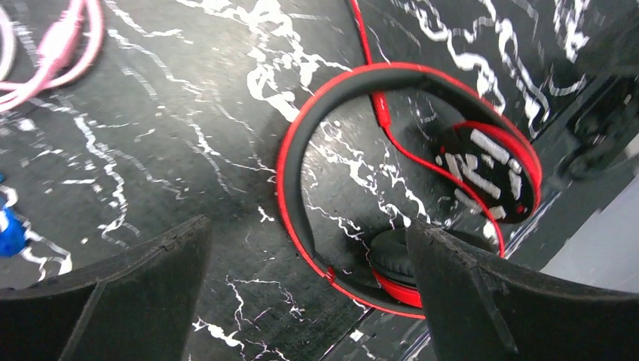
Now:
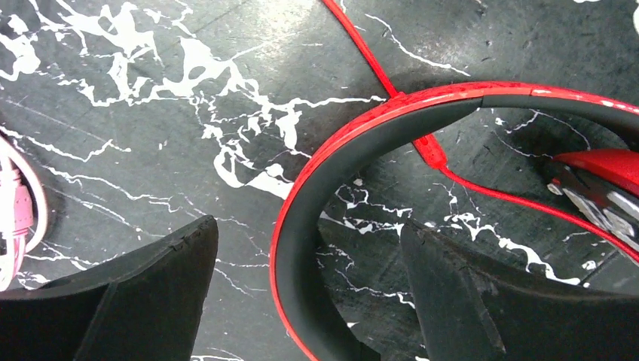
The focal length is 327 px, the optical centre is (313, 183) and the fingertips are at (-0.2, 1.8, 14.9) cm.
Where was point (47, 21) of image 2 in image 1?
out of view
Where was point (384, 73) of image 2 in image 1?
[369, 61]
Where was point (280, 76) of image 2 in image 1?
[313, 39]
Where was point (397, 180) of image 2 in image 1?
[358, 130]
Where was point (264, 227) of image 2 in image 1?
[264, 136]
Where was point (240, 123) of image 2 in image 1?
[277, 56]
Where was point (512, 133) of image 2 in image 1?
[423, 123]
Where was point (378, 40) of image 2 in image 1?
[371, 43]
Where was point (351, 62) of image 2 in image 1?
[353, 47]
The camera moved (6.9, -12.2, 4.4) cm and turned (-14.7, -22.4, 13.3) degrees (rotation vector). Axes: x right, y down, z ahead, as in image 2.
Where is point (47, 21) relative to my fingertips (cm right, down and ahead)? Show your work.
In image 1: out of view, so can't triangulate
Estimated depth ≈ 14.5 cm
Right of the camera ≈ -12.0 cm
Down from the camera ≈ -7.3 cm
Offset = (right, down, depth) - fingertips = (-12.0, -7.3, 14.5) - (-0.2, 1.8, 14.9) = (-11.8, -9.1, -0.4) cm
Between the fingers? no
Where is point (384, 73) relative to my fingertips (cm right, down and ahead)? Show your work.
In image 1: (369, 61)
Lens distortion: small
Corrected for the turn = (369, 61) rotated by (14.7, 22.4, -13.3) degrees = (486, -110)
Shift in y = -110 - 73 = -183 px
Pixels from centre = -110 - 183 = -293 px
Depth = (focal length · move down - pixels from centre · move ahead) / shift = (327 · (-12.2) - (-293) · 4.4) / (-183) = (-3989.4 - (-1289.2)) / (-183) = -2700.2 / (-183) = 14.8 cm
Right of the camera = (x - centre x) · depth / focal length = (384 - 313) · 14.8 / 327 = 3.2 cm
Down from the camera = (y - centre y) · depth / focal length = (73 - 183) · 14.8 / 327 = -5.0 cm
Offset = (right, down, depth) - fingertips = (3.2, -5.0, 14.8) - (-0.2, 1.8, 14.9) = (3.4, -6.8, -0.1) cm
Between the fingers? no
